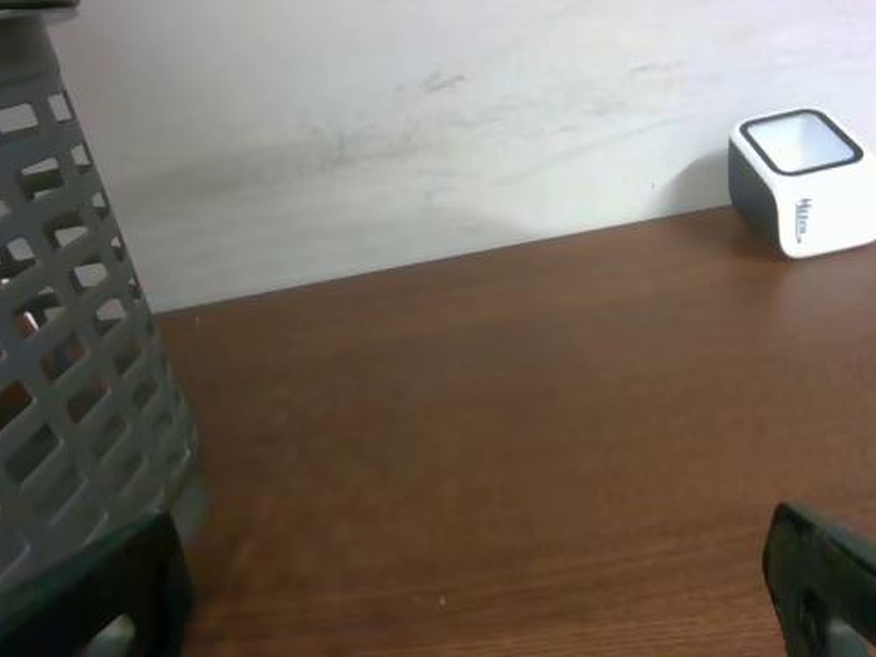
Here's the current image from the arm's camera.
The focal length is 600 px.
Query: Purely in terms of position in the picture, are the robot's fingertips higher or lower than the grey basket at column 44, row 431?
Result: The robot's fingertips are lower in the picture.
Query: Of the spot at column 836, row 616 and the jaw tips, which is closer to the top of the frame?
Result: The jaw tips are closer to the top edge than the spot at column 836, row 616.
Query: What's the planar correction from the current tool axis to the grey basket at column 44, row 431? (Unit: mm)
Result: Go 188 mm to the left and 80 mm down.
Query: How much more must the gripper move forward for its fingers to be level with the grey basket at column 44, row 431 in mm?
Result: Still 139 mm.
